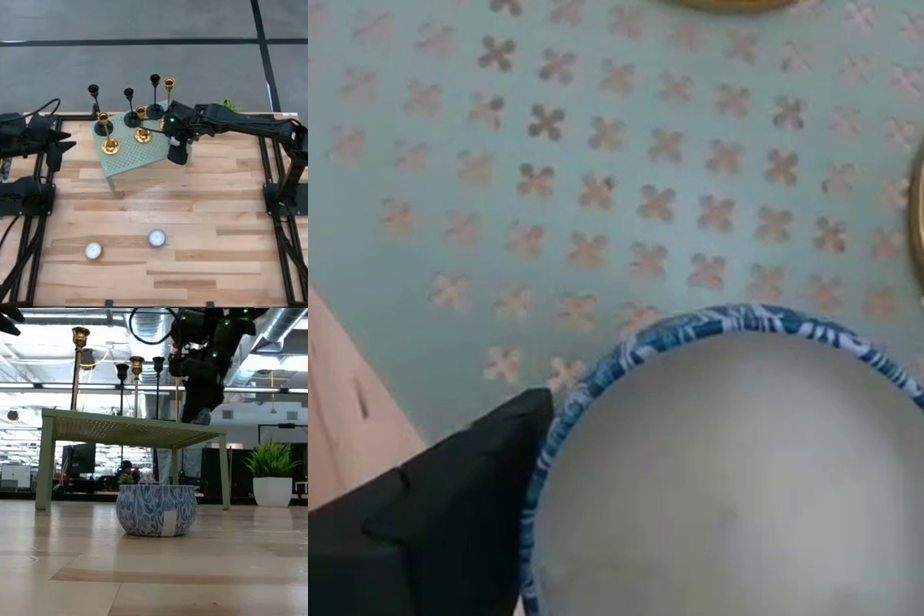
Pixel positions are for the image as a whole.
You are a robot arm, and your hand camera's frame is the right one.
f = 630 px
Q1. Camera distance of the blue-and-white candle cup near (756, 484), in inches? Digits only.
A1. 3.0

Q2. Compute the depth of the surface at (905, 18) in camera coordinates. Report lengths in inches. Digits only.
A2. 4.8

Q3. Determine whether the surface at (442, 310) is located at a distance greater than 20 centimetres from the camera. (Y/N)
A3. N.

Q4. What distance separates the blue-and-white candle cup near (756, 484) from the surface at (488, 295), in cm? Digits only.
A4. 6.2

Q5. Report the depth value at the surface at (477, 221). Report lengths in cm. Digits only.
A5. 11.8

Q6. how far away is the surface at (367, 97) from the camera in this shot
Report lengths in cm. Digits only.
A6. 11.9

